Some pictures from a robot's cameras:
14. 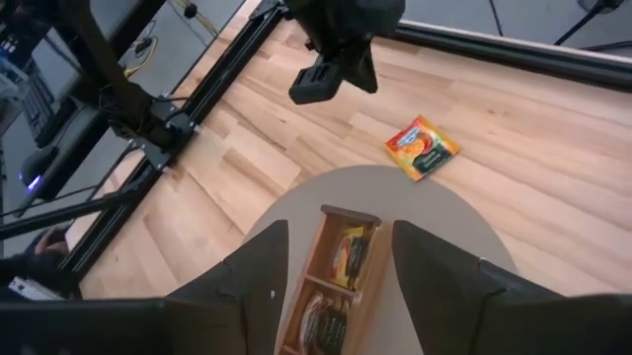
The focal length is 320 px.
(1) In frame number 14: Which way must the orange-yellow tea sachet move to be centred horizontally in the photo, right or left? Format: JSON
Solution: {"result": "left"}
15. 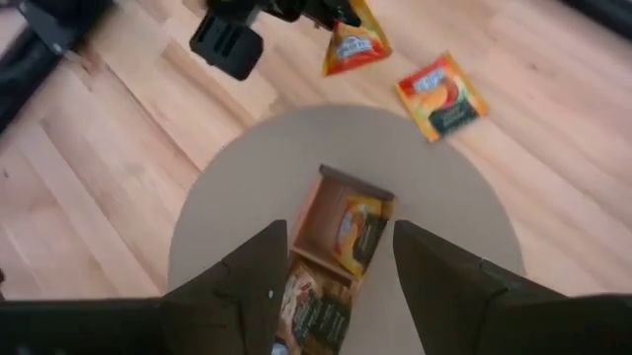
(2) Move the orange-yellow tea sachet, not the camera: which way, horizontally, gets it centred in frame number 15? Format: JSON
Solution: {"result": "left"}
